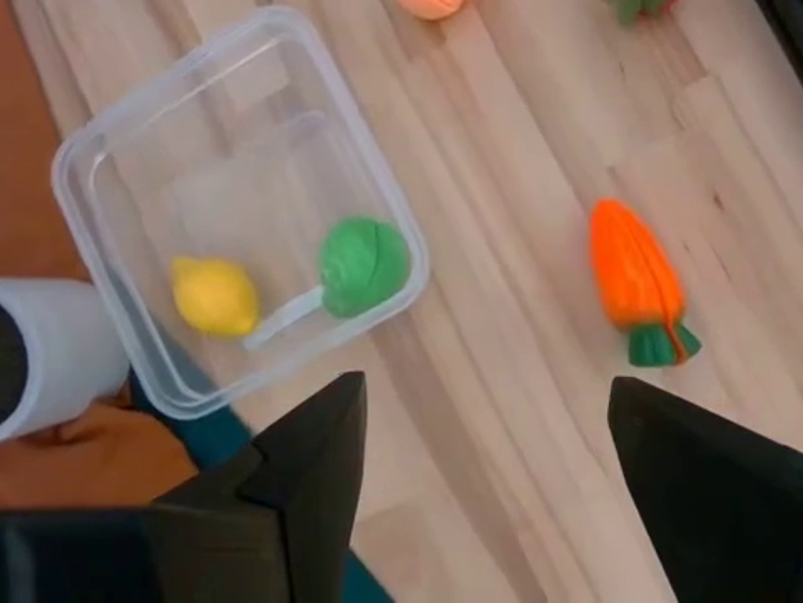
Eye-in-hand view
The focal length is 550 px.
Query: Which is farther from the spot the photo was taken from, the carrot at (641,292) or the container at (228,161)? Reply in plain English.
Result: Out of the carrot at (641,292) and the container at (228,161), the one further from the camera is the container.
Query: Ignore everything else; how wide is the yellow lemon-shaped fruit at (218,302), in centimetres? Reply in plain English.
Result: The width of the yellow lemon-shaped fruit at (218,302) is 4.5 centimetres.
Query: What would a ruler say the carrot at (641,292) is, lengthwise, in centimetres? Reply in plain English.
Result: The span of the carrot at (641,292) along its longest direction is 9.2 centimetres.
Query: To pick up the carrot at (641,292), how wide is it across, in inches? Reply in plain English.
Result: The real width of the carrot at (641,292) is roughly 1.5 inches.
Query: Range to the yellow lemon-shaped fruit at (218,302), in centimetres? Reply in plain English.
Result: The estimated depth of the yellow lemon-shaped fruit at (218,302) from the camera is 30.9 centimetres.
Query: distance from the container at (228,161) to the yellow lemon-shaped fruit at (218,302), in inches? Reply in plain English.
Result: The segment joining the container at (228,161) and the yellow lemon-shaped fruit at (218,302) has a length of 4.0 inches.
